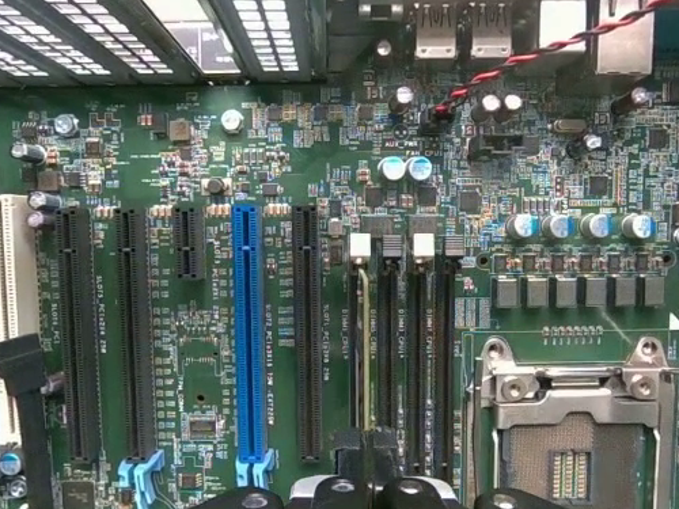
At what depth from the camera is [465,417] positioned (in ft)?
0.640

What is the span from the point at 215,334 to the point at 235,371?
0.015m

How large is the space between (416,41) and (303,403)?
129 millimetres

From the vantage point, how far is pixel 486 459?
0.195m

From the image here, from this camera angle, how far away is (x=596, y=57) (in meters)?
0.160

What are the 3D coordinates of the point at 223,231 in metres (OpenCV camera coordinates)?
(-0.041, -0.008, 0.191)

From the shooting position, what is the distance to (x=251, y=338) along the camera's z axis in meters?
0.187

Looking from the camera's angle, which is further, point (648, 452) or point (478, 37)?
point (648, 452)

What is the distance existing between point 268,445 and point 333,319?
0.174 ft

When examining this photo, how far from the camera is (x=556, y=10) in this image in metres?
0.160

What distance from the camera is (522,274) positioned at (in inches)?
7.57

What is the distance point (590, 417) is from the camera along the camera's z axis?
0.193 m

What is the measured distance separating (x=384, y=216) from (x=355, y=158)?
0.024 meters

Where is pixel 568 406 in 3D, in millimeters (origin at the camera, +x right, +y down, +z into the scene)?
(82, 54, 190)

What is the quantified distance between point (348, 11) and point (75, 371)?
0.507ft

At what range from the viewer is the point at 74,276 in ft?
0.608

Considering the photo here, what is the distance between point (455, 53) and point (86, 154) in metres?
0.131

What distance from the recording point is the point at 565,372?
0.191 metres

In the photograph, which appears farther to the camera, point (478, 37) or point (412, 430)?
point (412, 430)

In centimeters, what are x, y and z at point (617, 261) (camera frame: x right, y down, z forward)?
(10.0, 0.2, 19.2)

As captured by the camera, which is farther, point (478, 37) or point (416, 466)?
point (416, 466)
